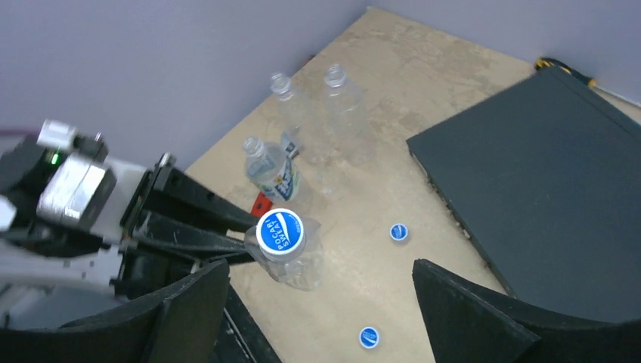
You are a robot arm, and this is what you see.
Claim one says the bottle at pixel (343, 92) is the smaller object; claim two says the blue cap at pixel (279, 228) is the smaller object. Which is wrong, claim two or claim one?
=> claim one
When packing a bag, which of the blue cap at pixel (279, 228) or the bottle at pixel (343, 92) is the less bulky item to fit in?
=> the blue cap
